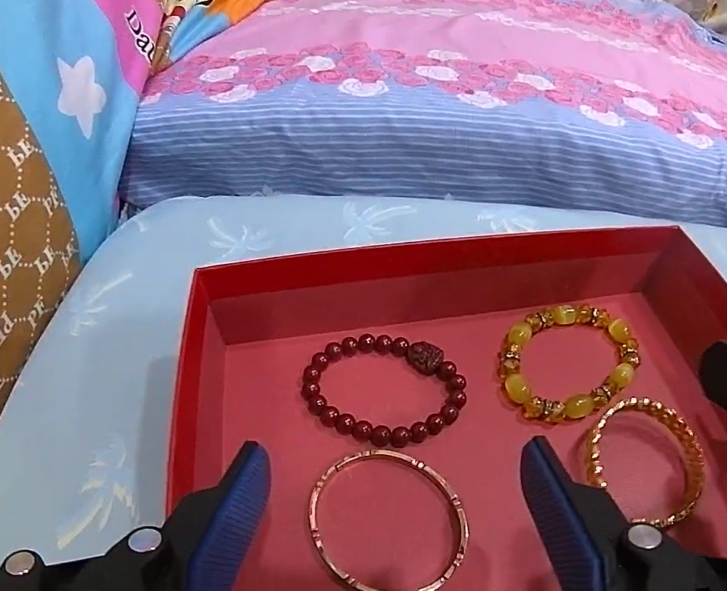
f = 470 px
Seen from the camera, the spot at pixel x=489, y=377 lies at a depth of 8 inches.
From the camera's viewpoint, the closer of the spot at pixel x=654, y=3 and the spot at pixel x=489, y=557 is the spot at pixel x=489, y=557.
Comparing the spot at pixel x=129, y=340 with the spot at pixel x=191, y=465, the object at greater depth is the spot at pixel x=129, y=340.
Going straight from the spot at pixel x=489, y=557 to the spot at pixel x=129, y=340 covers 8 inches.
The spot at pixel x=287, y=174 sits 13 inches from the camera.
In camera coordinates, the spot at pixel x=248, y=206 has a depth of 12 inches.
